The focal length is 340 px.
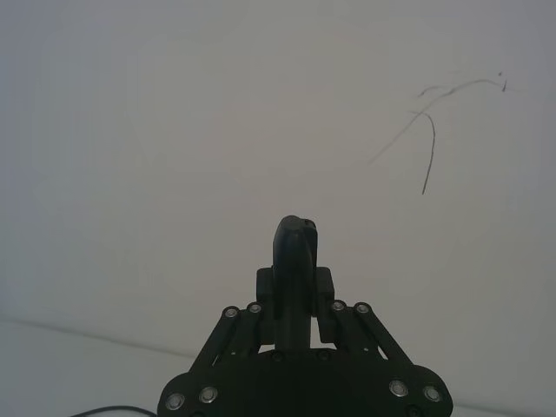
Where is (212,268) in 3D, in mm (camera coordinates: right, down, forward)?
(-98, 93, 530)

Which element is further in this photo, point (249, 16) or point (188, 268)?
point (188, 268)

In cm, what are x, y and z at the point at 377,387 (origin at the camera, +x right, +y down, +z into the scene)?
(3.0, 5.2, 10.0)

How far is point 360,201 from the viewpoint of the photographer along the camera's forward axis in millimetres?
453

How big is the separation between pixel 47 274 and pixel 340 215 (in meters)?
0.541

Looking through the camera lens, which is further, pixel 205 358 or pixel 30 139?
pixel 30 139

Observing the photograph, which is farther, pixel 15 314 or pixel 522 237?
pixel 15 314

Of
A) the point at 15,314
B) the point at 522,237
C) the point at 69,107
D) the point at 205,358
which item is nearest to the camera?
the point at 205,358

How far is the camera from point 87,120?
53.1 centimetres

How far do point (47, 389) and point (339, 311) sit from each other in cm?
57.8

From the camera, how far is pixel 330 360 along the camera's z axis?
11.1cm

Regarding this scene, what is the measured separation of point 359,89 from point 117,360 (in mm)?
571

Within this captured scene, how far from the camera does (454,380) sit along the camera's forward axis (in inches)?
18.78

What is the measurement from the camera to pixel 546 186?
402 millimetres

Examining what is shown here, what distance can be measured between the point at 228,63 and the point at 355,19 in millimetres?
175

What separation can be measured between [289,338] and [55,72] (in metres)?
0.578

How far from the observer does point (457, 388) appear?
479 millimetres

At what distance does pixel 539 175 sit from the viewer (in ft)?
1.324

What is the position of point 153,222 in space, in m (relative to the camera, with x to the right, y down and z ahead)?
(-0.192, 0.022, 0.535)

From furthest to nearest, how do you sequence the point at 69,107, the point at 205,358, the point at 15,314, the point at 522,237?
the point at 15,314 → the point at 69,107 → the point at 522,237 → the point at 205,358

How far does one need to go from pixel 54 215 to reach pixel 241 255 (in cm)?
34.2

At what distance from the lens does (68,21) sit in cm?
50.4

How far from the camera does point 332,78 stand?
44.3 centimetres
